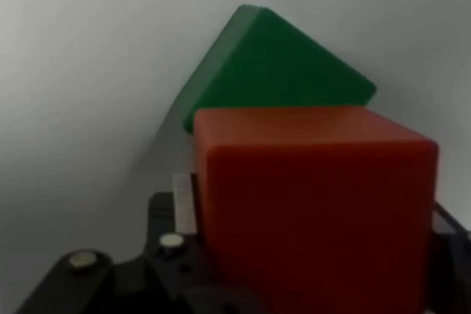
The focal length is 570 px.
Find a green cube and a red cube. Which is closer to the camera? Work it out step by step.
Green cube: pixel (279, 64), depth ≈ 18.9 cm
Red cube: pixel (313, 230), depth ≈ 13.1 cm
Comparison: 13.1 < 18.9
Closer to the camera: red cube
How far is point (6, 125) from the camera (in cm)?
24.4
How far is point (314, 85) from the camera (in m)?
0.191
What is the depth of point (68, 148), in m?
0.247
